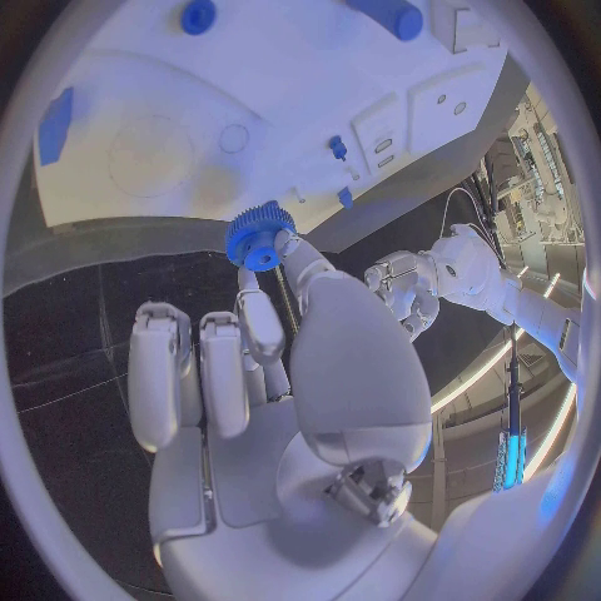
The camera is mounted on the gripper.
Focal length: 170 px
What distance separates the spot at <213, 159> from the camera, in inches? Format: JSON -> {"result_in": 4}
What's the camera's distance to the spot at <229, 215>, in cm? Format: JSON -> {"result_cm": 19}
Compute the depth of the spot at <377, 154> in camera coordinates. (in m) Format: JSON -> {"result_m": 0.17}
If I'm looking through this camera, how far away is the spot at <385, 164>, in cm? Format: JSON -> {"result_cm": 19}
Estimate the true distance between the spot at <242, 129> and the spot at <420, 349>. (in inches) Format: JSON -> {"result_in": 48}
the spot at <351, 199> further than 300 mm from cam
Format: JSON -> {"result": false}
